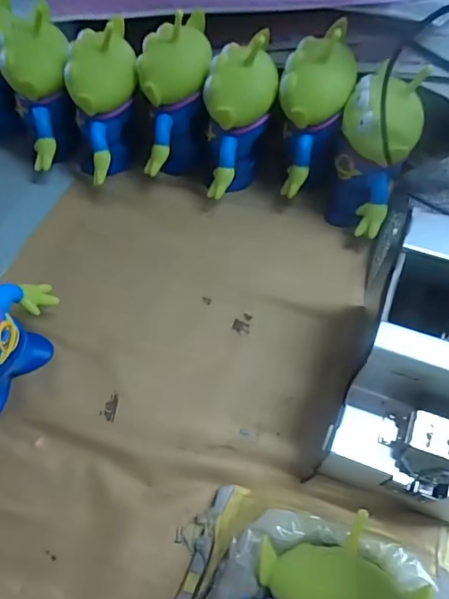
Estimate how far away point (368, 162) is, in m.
0.43
